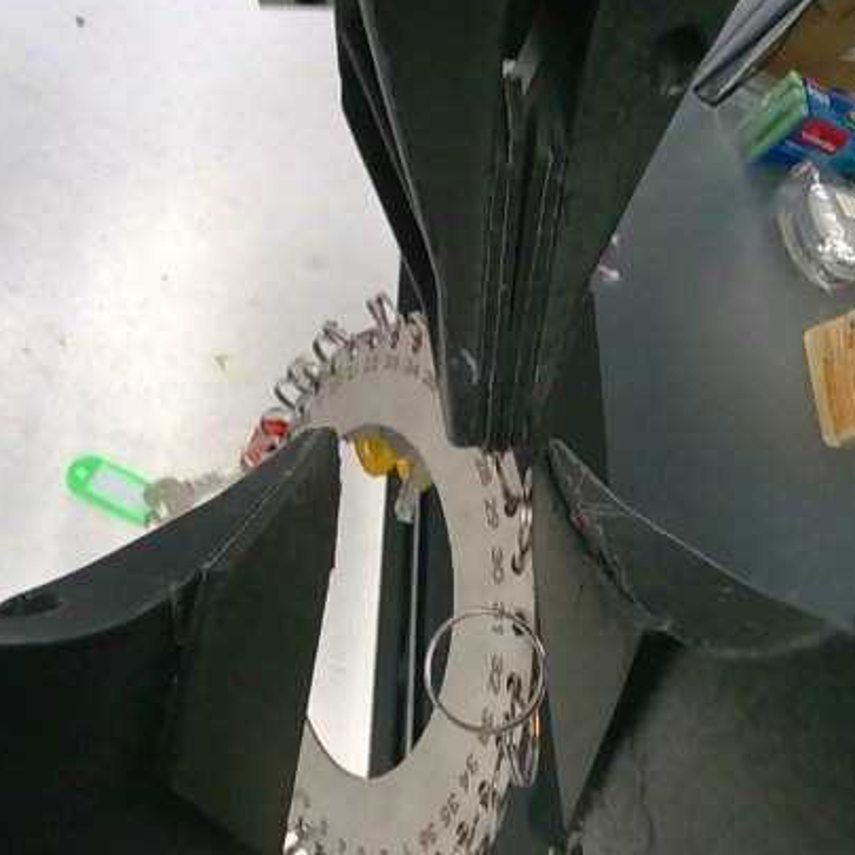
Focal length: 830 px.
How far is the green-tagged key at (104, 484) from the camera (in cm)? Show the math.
Real size ≈ 4.2 cm
Opposite edges: (71, 467), (146, 505)
Apparent size = √((146 − 71)² + (505 − 467)²) = 84 px
Depth = focal length × real size ÷ apparent size = 830 × 4.2 ÷ 84 = 41.5 cm
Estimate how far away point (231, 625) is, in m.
0.085
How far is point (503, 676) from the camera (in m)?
0.161
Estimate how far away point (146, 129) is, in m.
0.536
